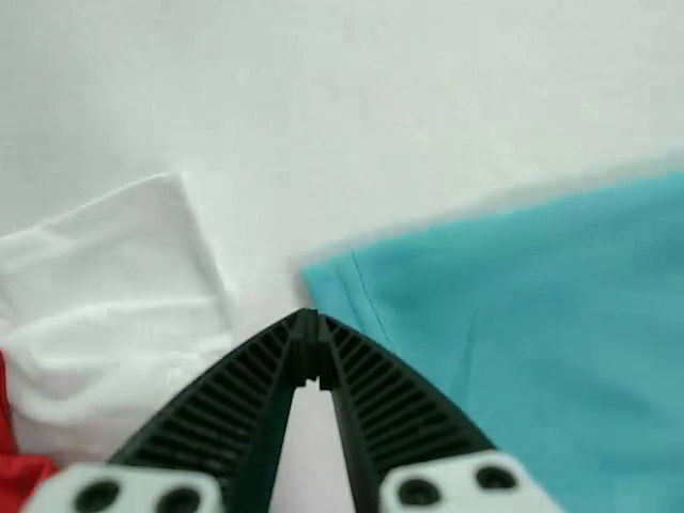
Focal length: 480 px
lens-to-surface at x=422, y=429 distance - 8.6 cm
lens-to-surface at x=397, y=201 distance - 18.2 cm
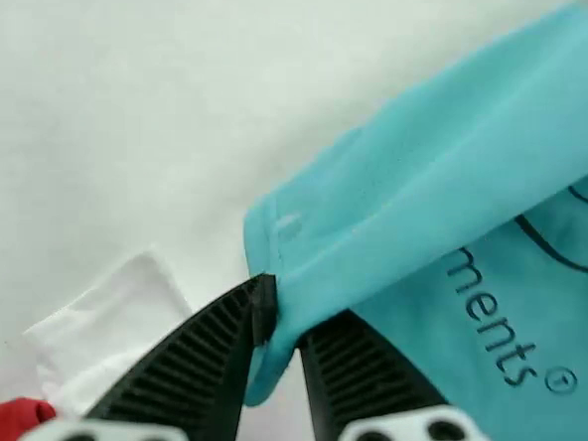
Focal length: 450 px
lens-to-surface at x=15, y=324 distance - 25.1 cm
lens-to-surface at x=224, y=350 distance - 9.9 cm
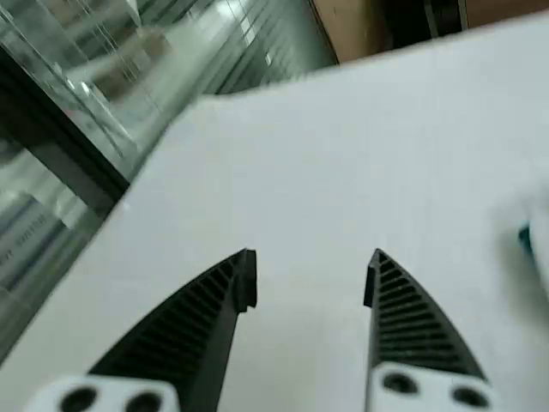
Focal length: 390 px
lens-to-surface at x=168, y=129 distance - 69.9 cm
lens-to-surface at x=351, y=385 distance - 24.3 cm
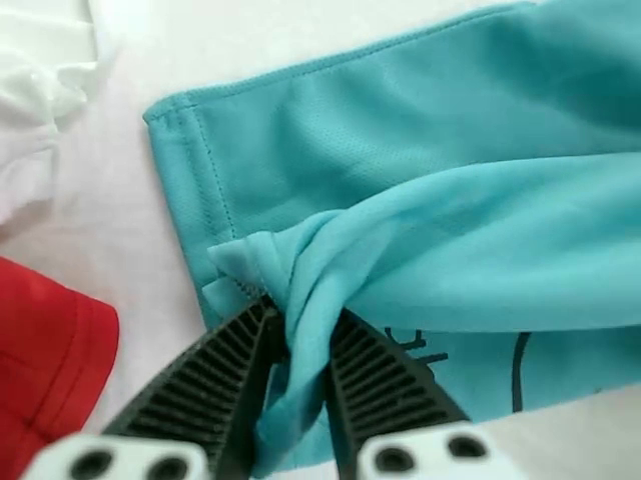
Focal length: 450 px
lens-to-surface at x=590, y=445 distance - 15.7 cm
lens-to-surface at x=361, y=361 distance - 10.1 cm
